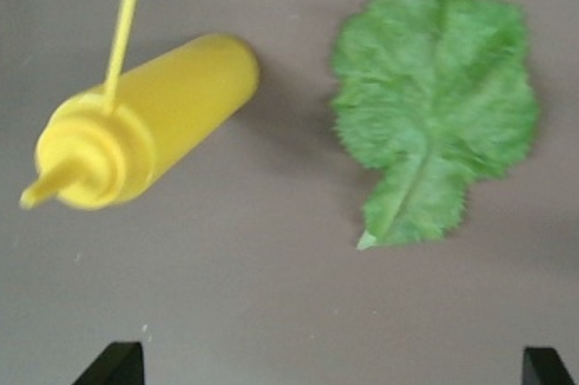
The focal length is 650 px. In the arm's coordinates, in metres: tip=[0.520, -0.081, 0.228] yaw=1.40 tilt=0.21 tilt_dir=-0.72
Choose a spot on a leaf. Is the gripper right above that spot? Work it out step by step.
Leaf: pixel (435, 104)
Where the gripper would land: (401, 117)
Gap right in the picture: about 0.019 m
Gap up in the picture: about 0.006 m
Picture right, in the arm's axes = (cos(yaw), sin(yaw)) = (cos(1.40), sin(1.40)) = (0.170, 0.985)
Picture up, in the arm's axes = (-sin(yaw), cos(yaw)) = (-0.985, 0.170)
Move = gap right * picture right + gap up * picture up = 0.019 * (0.170, 0.985) + 0.006 * (-0.985, 0.170) = (-0.003, 0.020) m
Goal = tip + move = (0.520, -0.081) + (-0.003, 0.020) = (0.517, -0.061) m
Distance to move = sqrt((-0.003)^2 + 0.020^2) = 0.02022 m
Lined up (within 0.02 m)? 0.02022 >= 0.02, so no
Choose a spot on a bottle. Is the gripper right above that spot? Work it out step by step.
Bottle: pixel (116, 136)
Where the gripper would land: (401, 117)
Gap right in the picture: about -0.100 m
Gap up in the picture: about 0.028 m (measured parallel to the ground, though from here the point appears below the landing spot)
Picture right, in the arm's axes = (cos(yaw), sin(yaw)) = (cos(1.40), sin(1.40)) = (0.170, 0.985)
Picture up, in the arm's axes = (-sin(yaw), cos(yaw)) = (-0.985, 0.170)
Move = gap right * picture right + gap up * picture up = -0.100 * (0.170, 0.985) + 0.028 * (-0.985, 0.170) = (-0.045, -0.094) m
Goal = tip + move = (0.520, -0.081) + (-0.045, -0.094) = (0.475, -0.175) m
Distance to move = sqrt((-0.045)^2 + (-0.094)^2) = 0.104 m
Lined up (within 0.02 m)? 0.104 >= 0.02, so no
